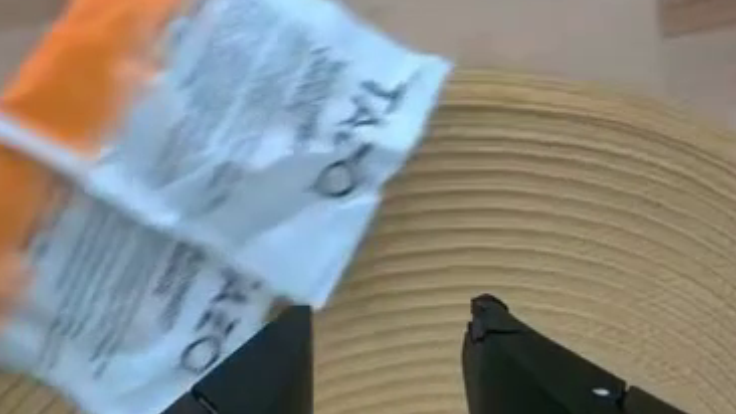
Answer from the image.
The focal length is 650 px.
How far away does the spot at (670, 51) sit from the point where this was shot? [cm] No need to be exact.
around 17 cm
The spot at (497, 97) from the spot at (389, 173), distance? [cm] No need to be exact.
around 4 cm
How far does the camera sit from the spot at (389, 173)? [cm] No need to be exact.
around 15 cm
Which sits closer to the camera, the spot at (284, 340) or the spot at (387, 328), in this frame?
the spot at (284, 340)
I want to know how far the spot at (284, 340) is from the spot at (481, 230). [cm] No need to be exact.
around 9 cm
